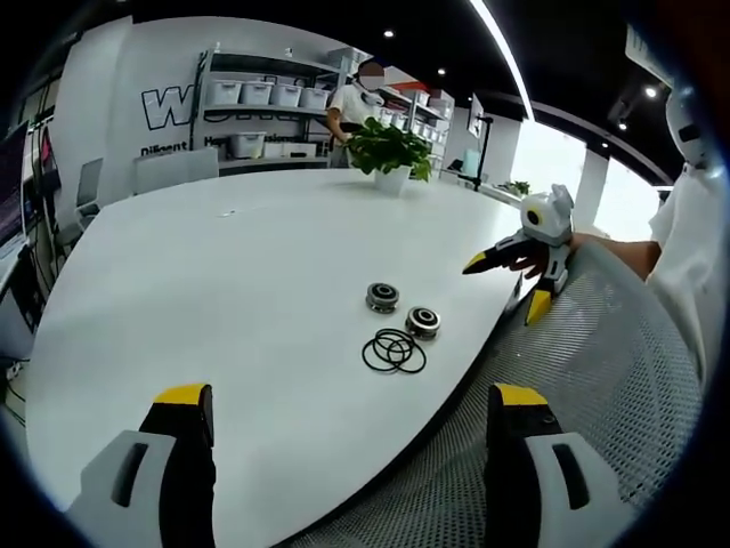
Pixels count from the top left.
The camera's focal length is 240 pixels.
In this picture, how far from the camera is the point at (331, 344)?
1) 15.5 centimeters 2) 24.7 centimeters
2)
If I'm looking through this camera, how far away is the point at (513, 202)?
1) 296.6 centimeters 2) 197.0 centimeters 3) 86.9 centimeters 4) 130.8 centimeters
1)
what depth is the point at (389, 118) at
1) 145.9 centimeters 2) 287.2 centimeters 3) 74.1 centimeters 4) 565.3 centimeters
2)
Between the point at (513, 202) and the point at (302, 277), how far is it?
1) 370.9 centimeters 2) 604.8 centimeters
1)
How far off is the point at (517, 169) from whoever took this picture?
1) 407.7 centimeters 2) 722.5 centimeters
1)
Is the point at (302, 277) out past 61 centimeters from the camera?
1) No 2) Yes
1)
